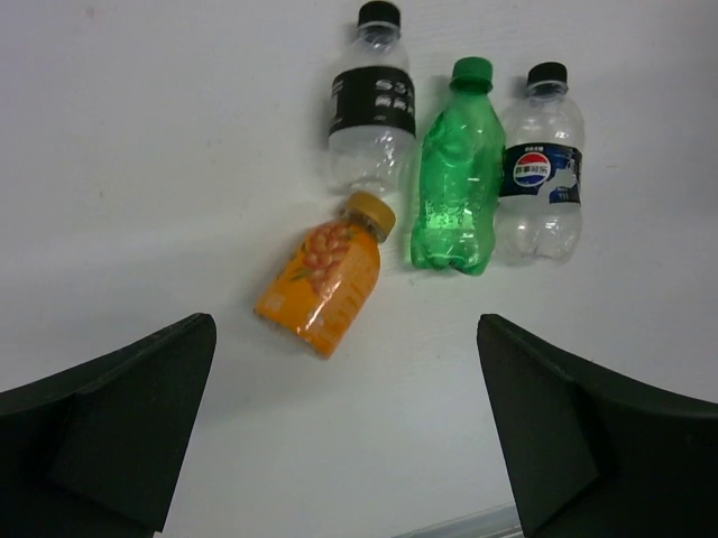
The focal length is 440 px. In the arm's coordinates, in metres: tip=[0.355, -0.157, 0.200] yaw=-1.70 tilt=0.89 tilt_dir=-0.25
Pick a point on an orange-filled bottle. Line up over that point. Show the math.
Orange-filled bottle: at (325, 283)
Spot straight below the gripper: (323, 299)
Error right in the picture ≈ 0.002 m
Error up in the picture ≈ 0.010 m
Picture right, in the arm's axes = (cos(yaw), sin(yaw)) = (cos(-1.70), sin(-1.70)) = (-0.129, -0.992)
Picture up, in the arm's axes = (-sin(yaw), cos(yaw)) = (0.992, -0.129)
Move = error right · picture right + error up · picture up = 0.002 · (-0.129, -0.992) + 0.010 · (0.992, -0.129) = (0.010, -0.003) m
Target = tip + move = (0.355, -0.157) + (0.010, -0.003) = (0.365, -0.160) m
Distance to move = √(0.010² + (-0.003)²) = 0.010 m
Lined up before moving (within 0.02 m)? 0.010 < 0.02, so yes
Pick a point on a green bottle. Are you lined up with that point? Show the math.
Green bottle: at (462, 150)
Spot straight below the gripper: (323, 299)
Error right in the picture ≈ 0.102 m
Error up in the picture ≈ 0.104 m
Picture right, in the arm's axes = (cos(yaw), sin(yaw)) = (cos(-1.70), sin(-1.70)) = (-0.129, -0.992)
Picture up, in the arm's axes = (-sin(yaw), cos(yaw)) = (0.992, -0.129)
Move = error right · picture right + error up · picture up = 0.102 · (-0.129, -0.992) + 0.104 · (0.992, -0.129) = (0.090, -0.115) m
Target = tip + move = (0.355, -0.157) + (0.090, -0.115) = (0.445, -0.272) m
Distance to move = √(0.090² + (-0.115)²) = 0.146 m
Lined up (within 0.02 m)? 0.146 ≥ 0.02, so no
